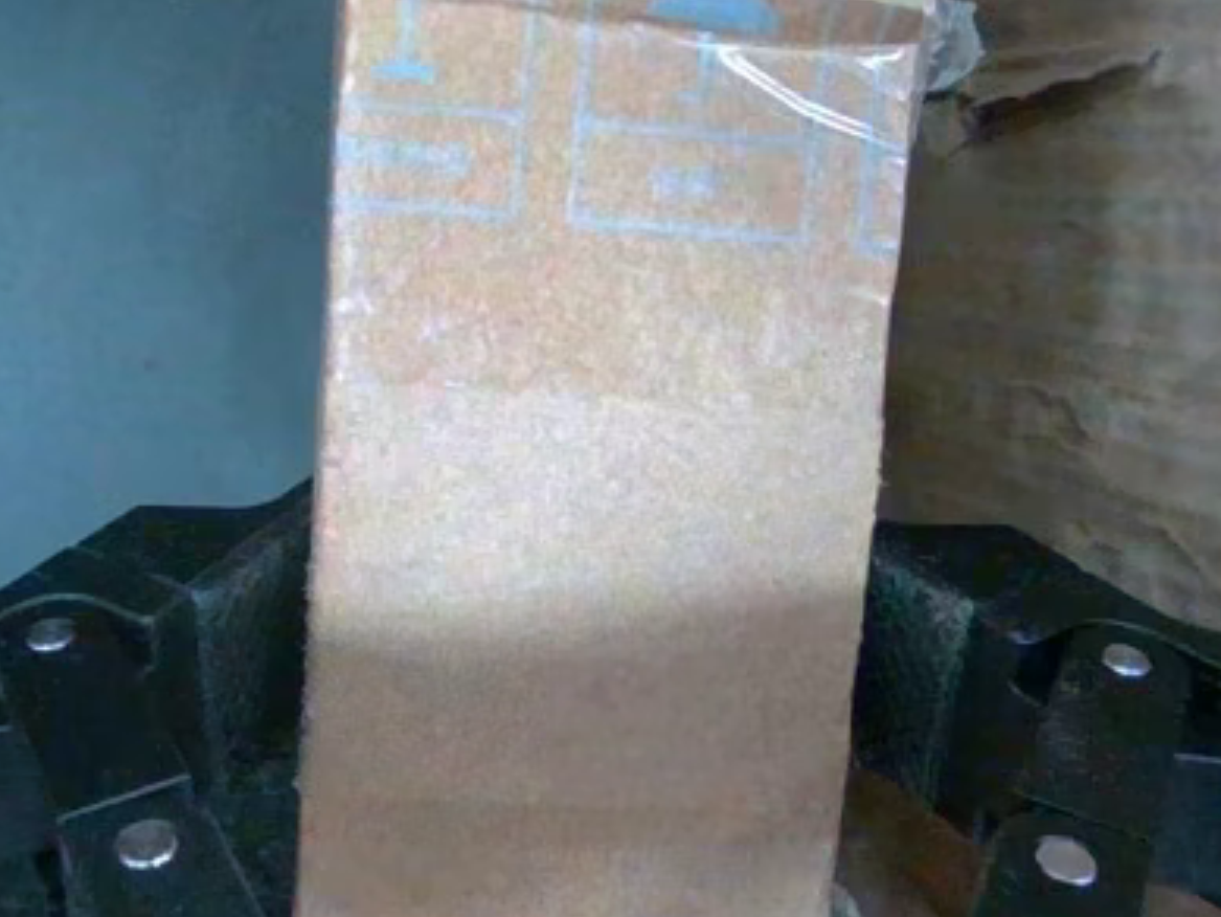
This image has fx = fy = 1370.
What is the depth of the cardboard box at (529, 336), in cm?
12.5
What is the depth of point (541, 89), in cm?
12.0
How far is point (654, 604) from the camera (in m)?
0.13
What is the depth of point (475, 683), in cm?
12.7
